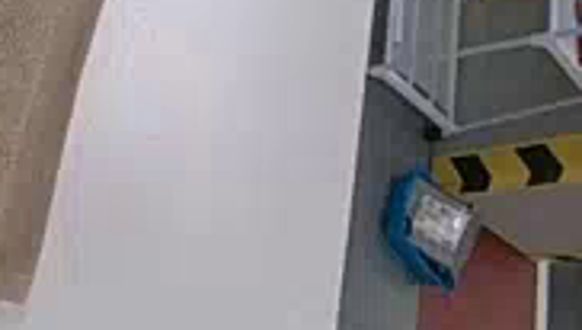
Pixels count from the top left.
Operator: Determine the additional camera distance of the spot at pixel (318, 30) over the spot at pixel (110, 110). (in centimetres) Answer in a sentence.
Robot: That's about 10.7 cm.
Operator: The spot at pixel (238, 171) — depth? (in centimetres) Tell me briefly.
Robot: 29.0 cm from the camera.
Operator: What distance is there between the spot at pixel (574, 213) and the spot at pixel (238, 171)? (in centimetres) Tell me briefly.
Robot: Approximately 214.9 cm.
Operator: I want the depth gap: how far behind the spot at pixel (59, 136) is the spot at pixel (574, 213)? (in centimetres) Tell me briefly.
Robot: About 204.4 cm further away.
